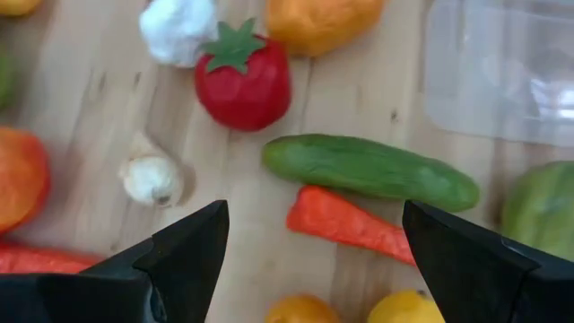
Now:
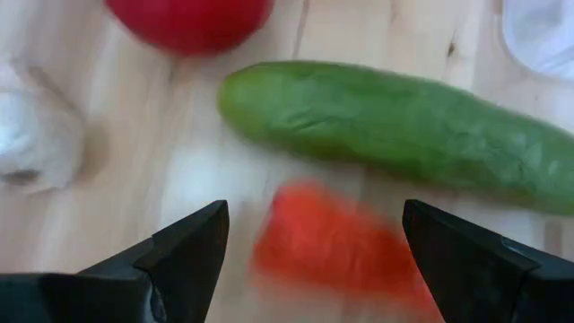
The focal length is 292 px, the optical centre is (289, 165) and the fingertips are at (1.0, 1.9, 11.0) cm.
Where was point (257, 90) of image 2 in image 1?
[284, 152]
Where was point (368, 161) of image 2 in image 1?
[344, 186]
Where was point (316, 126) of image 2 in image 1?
[316, 170]
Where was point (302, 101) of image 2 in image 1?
[308, 157]
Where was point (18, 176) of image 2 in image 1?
[162, 199]
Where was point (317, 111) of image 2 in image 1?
[317, 162]
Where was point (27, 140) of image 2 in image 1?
[169, 180]
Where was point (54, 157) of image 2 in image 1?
[176, 189]
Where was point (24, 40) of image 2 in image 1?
[145, 119]
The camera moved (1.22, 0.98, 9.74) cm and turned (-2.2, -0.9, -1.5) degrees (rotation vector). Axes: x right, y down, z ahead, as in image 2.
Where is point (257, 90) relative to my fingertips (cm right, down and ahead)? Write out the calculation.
Match in image 1: (284, 152)
Lens distortion: small
Corrected for the turn = (284, 152) rotated by (2.2, 0.9, 1.5) degrees = (289, 141)
Parallax in y = 141 − 90 = 51 px
Pixels from centre = 141 − 165 = -24 px
Depth = (focal length × move down − pixels from centre × move ahead) / parallax = (292 × 0.98 − (-24) × 9.74) / 51 = (286.16 − (-233.76)) / 51 = 519.92 / 51 = 10.2 cm
Right of the camera = (x − centre x) × depth / focal length = (257 − 289) × 10.2 / 292 = -1.1 cm
Down from the camera = (y − centre y) × depth / focal length = (90 − 165) × 10.2 / 292 = -2.6 cm
From the fingertips = (right, down, depth) − fingertips = (-1.1, -2.6, 10.2) − (1.0, 1.9, 11.0) = (-2.1, -4.5, -0.8) cm
Is that point where the fingertips would close? no
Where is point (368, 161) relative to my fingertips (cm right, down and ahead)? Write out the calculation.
Match in image 1: (344, 186)
Lens distortion: small
Corrected for the turn = (344, 186) rotated by (2.2, 0.9, 1.5) degrees = (348, 176)
Parallax in x = 348 − 368 = -20 px
Pixels from centre = 348 − 289 = 59 px
Depth = (focal length × move right − pixels from centre × move ahead) / parallax = (292 × 1.22 − 59 × 9.74) / (-20) = (356.24 − 574.66) / (-20) = -218.42 / (-20) = 10.9 cm
Right of the camera = (x − centre x) × depth / focal length = (368 − 289) × 10.9 / 292 = 2.9 cm
Down from the camera = (y − centre y) × depth / focal length = (161 − 165) × 10.9 / 292 = -0.1 cm
From the fingertips = (right, down, depth) − fingertips = (2.9, -0.1, 10.9) − (1.0, 1.9, 11.0) = (1.9, -2.0, -0.1) cm
Is that point where the fingertips would close? no
